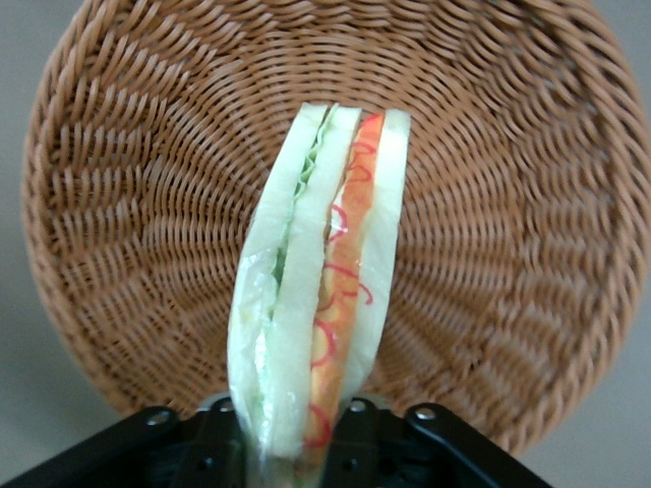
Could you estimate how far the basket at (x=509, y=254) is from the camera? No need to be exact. 22 cm
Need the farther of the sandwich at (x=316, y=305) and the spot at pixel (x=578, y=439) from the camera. the spot at pixel (x=578, y=439)
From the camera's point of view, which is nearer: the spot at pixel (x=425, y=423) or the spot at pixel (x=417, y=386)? the spot at pixel (x=425, y=423)
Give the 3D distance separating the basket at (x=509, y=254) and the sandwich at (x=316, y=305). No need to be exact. 15 cm
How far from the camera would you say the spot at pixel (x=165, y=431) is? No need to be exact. 11 cm
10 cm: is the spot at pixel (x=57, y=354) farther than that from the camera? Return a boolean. true
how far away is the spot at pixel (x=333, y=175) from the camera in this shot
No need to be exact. 13 cm
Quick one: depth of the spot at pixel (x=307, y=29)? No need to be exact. 20 cm
